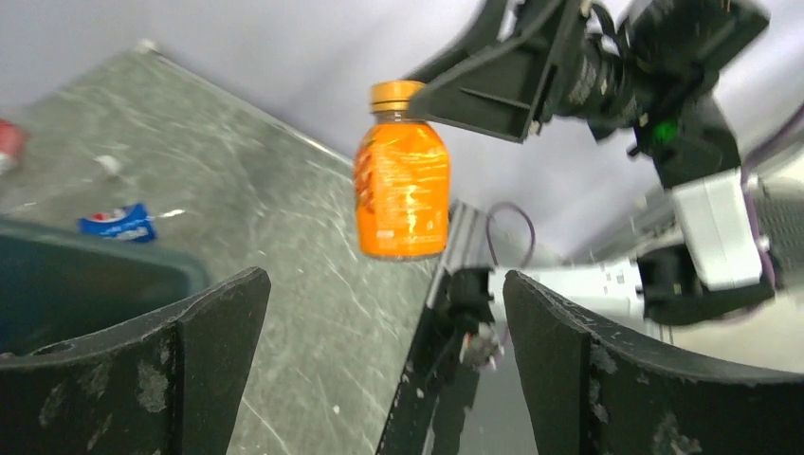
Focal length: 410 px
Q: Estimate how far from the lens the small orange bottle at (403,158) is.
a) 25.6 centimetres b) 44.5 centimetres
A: a
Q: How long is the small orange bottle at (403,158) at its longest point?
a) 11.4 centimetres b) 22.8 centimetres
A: a
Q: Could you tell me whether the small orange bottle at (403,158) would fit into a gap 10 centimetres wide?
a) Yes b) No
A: a
